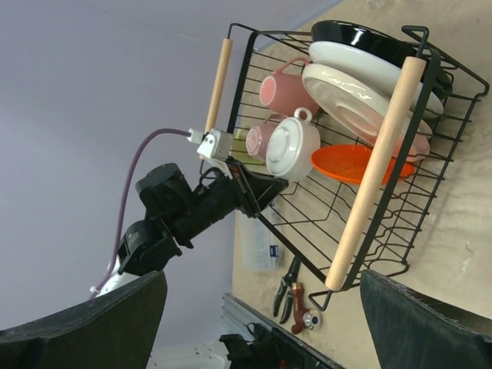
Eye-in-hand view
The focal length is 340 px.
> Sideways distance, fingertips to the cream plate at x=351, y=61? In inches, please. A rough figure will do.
Looks like 4 inches to the right.
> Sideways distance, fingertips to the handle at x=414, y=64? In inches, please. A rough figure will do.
Looks like 5 inches to the right.
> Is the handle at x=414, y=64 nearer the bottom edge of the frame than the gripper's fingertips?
No.
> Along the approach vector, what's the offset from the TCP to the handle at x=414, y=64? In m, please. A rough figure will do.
0.21 meters along the approach axis.
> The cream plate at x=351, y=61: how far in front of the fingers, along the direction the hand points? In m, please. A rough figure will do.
Looks like 0.30 meters.
